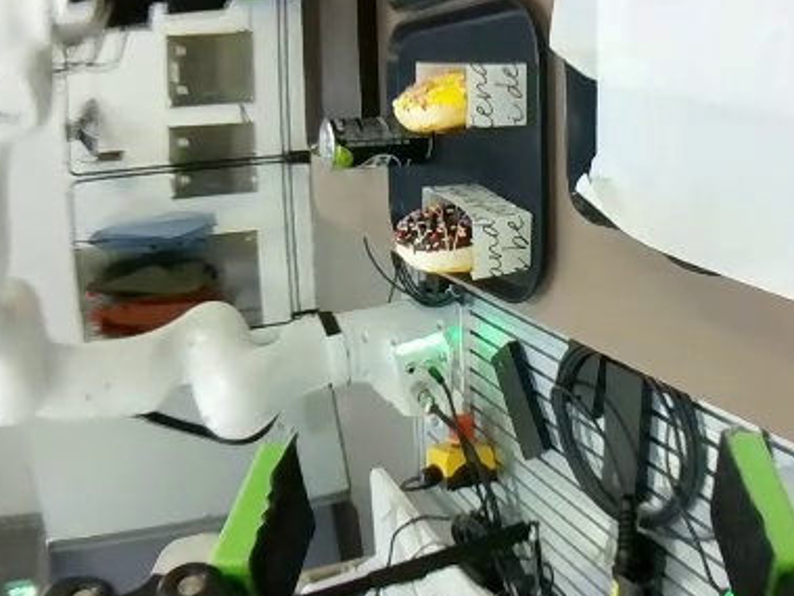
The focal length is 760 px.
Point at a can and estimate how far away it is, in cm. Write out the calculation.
Location: (349, 141)
Edge pixels: (318, 143), (431, 143)
Apparent size = 431 - 318 = 113 px
Physical size ≈ 11.8 cm
Distance from the camera = focal length × physical size / apparent size = 760 × 11.8 / 113 = 79.4 cm
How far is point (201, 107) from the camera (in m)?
4.26
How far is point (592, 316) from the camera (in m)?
0.57
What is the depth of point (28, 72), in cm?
61.7
